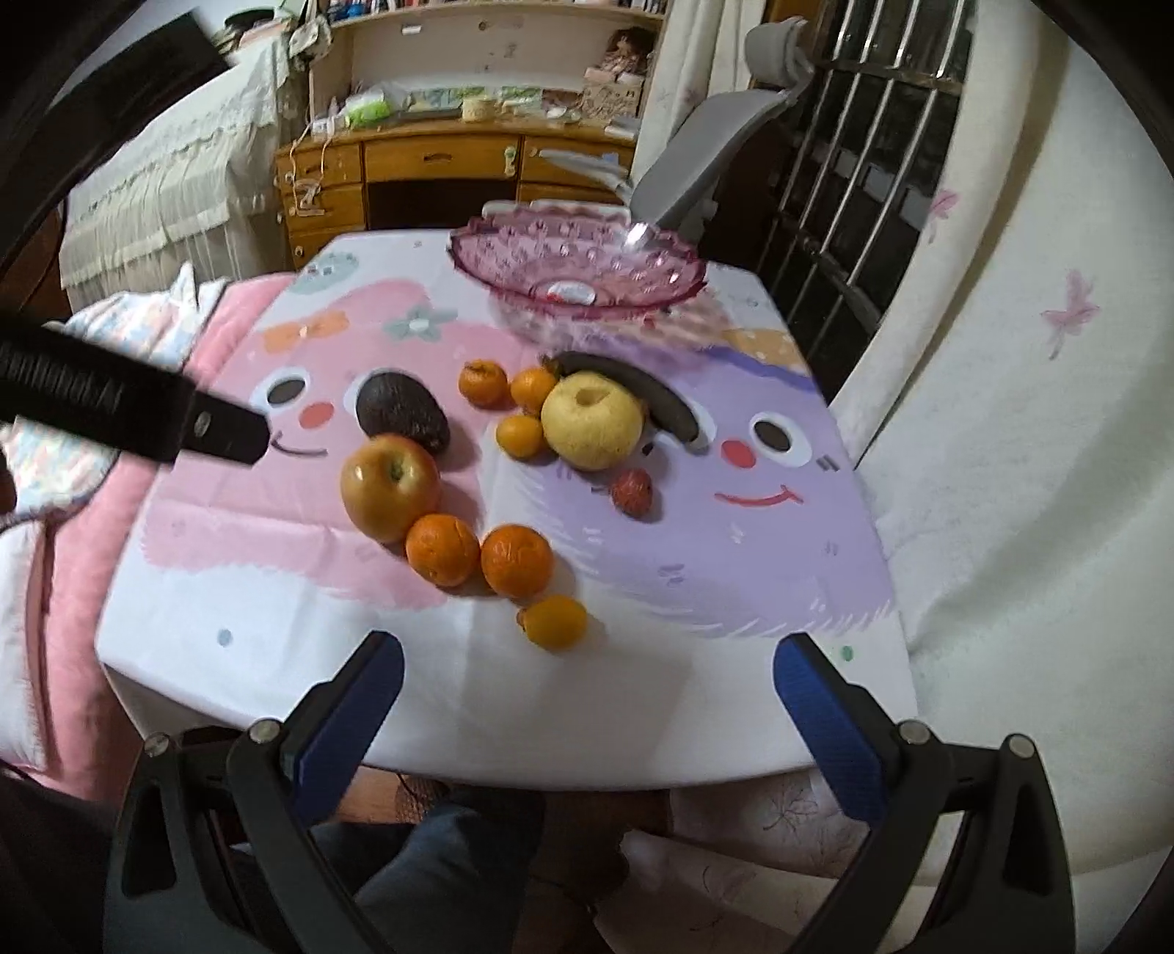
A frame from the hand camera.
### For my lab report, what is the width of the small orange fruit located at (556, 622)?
The real width of the small orange fruit located at (556, 622) is roughly 37 mm.

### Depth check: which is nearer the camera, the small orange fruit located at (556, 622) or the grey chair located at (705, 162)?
In the depth comparison of the small orange fruit located at (556, 622) and the grey chair located at (705, 162), the closer one is the small orange fruit.

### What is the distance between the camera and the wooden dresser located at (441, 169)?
The wooden dresser located at (441, 169) is at a depth of 987 mm.

